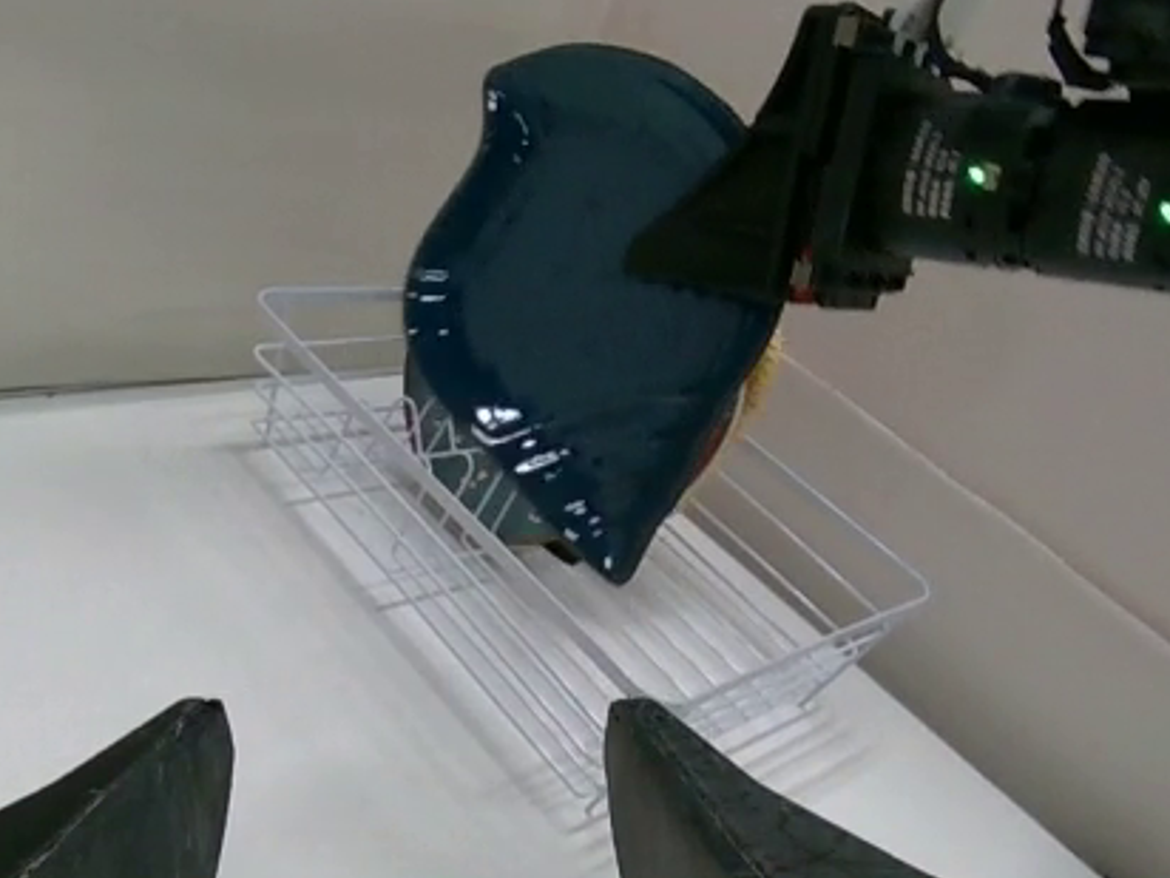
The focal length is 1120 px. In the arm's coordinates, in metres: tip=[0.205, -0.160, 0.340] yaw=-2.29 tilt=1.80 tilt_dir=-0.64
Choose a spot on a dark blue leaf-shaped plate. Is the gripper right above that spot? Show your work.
Dark blue leaf-shaped plate: pixel (597, 379)
Going straight down, the gripper lands: below the picture
Offset right in the picture: about 0.095 m
Offset up in the picture: about 0.315 m
Picture right, in the arm's axes = (cos(yaw), sin(yaw)) = (cos(-2.29), sin(-2.29)) = (-0.659, -0.752)
Picture up, in the arm's axes = (-sin(yaw), cos(yaw)) = (0.752, -0.659)
Move = offset right * picture right + offset up * picture up = 0.095 * (-0.659, -0.752) + 0.315 * (0.752, -0.659) = (0.174, -0.279) m
Target = tip + move = (0.205, -0.160) + (0.174, -0.279) = (0.379, -0.439) m
Distance to move = sqrt(0.174^2 + (-0.279)^2) = 0.329 m
Lined up (within 0.02 m)? 0.329 >= 0.02, so no
